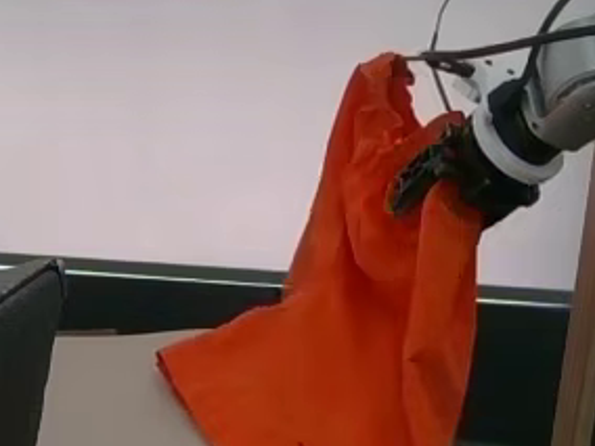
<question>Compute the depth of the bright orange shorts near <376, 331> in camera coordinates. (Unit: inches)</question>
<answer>Around 24.3 inches.</answer>
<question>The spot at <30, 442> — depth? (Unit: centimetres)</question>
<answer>Around 9.0 centimetres.</answer>
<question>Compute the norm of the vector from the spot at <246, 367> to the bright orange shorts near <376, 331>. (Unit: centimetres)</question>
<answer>Around 10.1 centimetres.</answer>
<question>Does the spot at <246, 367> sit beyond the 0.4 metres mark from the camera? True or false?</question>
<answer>True.</answer>
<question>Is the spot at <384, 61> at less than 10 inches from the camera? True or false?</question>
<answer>False.</answer>
